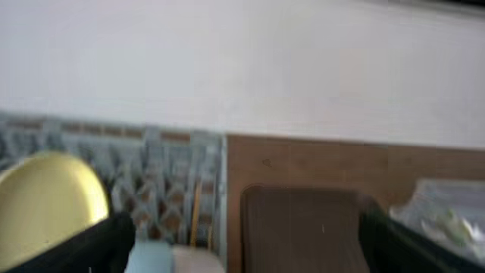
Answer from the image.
delta to the light-blue bowl seen at (151, 257) (gripper frame) - Left by 101 millimeters / down by 164 millimeters / forward by 111 millimeters.
